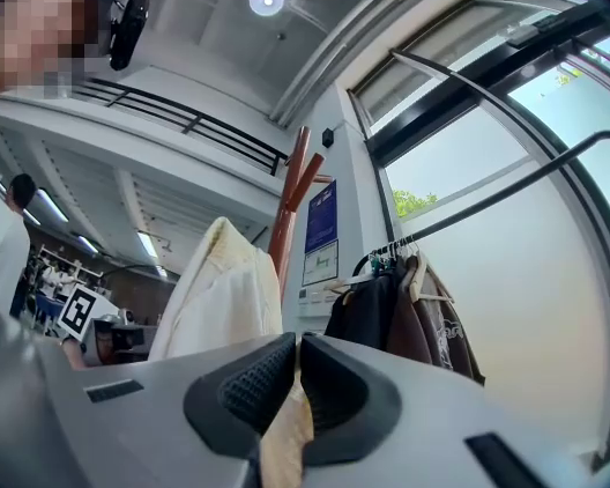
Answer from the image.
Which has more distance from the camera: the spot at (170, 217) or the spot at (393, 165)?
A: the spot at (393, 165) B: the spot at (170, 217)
B
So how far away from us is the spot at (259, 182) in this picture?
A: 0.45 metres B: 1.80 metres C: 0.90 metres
B
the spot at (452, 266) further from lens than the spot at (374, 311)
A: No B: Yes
B
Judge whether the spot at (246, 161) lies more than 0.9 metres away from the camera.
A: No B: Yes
B
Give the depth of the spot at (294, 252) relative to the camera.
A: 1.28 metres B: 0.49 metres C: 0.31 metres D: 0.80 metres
A
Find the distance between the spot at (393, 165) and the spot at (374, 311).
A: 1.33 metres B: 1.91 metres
A
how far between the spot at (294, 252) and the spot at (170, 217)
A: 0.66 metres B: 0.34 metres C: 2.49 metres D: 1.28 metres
C
